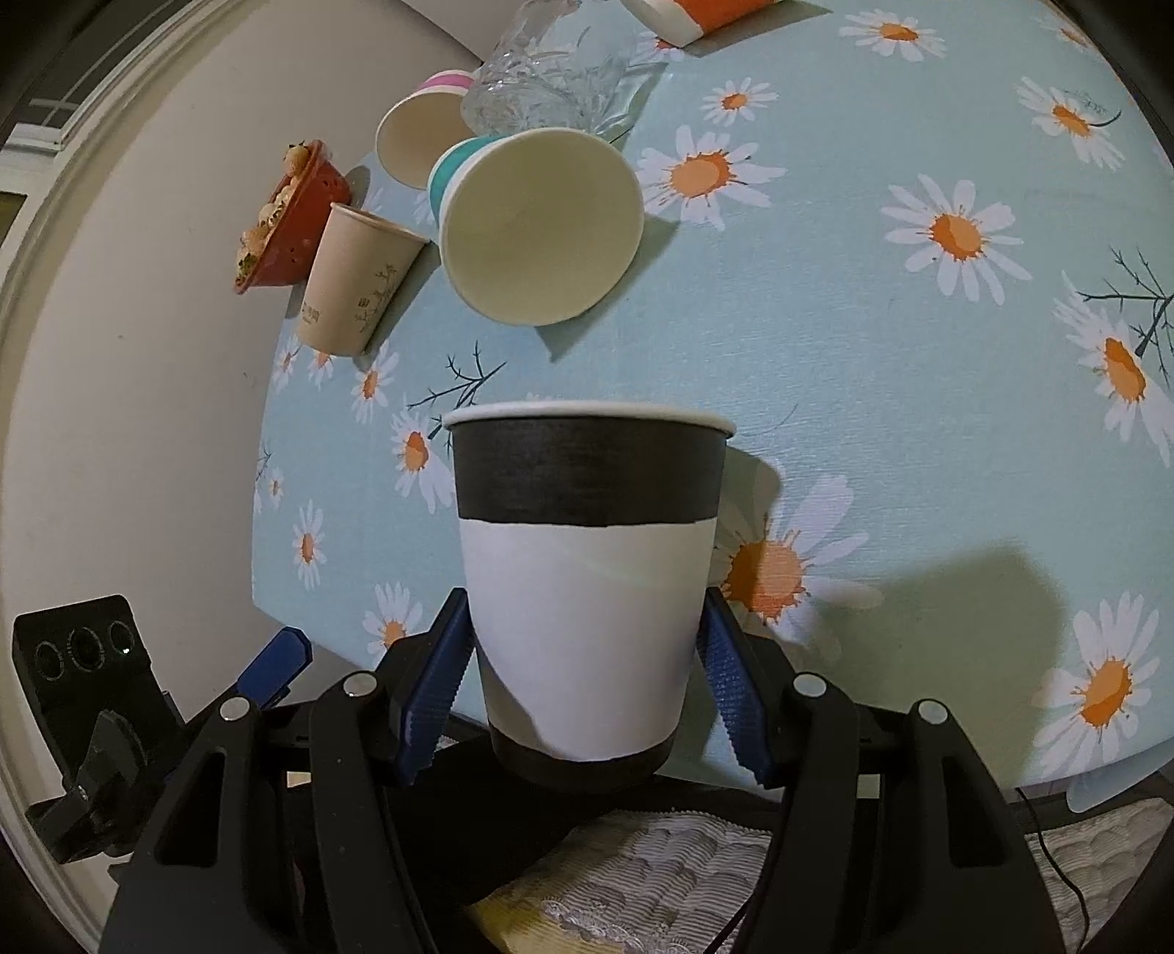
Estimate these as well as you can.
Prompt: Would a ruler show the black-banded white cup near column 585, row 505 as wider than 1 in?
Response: yes

